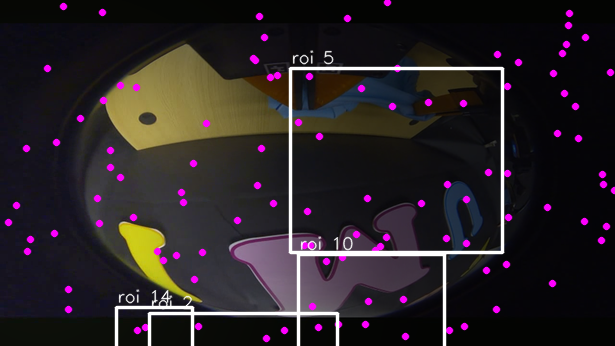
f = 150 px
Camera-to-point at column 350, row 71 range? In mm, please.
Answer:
68
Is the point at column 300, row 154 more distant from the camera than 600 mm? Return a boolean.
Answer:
false
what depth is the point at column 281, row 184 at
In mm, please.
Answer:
301
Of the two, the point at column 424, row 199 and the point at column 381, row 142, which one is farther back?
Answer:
point at column 381, row 142
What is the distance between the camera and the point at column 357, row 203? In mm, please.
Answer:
292
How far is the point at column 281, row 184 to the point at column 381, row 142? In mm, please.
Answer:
408
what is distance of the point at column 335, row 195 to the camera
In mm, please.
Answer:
301
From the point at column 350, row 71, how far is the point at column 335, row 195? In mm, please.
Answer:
276
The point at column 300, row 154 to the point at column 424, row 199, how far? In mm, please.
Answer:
418
